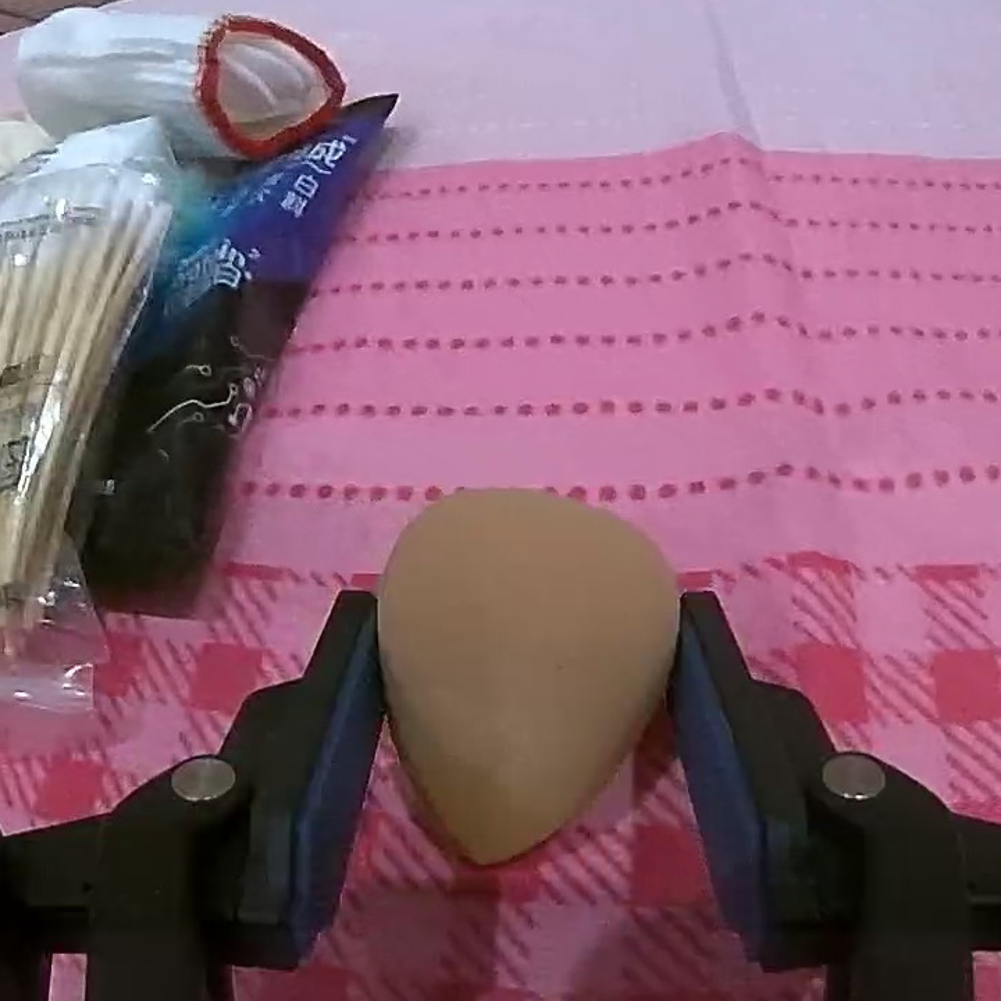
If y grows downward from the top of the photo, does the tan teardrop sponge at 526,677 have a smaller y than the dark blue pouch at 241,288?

No

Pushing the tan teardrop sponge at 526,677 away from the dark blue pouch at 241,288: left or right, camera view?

Right

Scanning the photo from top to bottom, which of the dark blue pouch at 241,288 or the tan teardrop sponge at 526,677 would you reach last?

The tan teardrop sponge

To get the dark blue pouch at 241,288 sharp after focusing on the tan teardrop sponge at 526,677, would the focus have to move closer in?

No

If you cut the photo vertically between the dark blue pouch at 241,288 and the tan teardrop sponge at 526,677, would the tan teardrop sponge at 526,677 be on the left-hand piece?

No

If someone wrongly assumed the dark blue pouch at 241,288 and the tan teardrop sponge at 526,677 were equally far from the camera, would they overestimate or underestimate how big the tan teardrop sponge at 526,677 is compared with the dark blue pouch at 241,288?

Overestimate

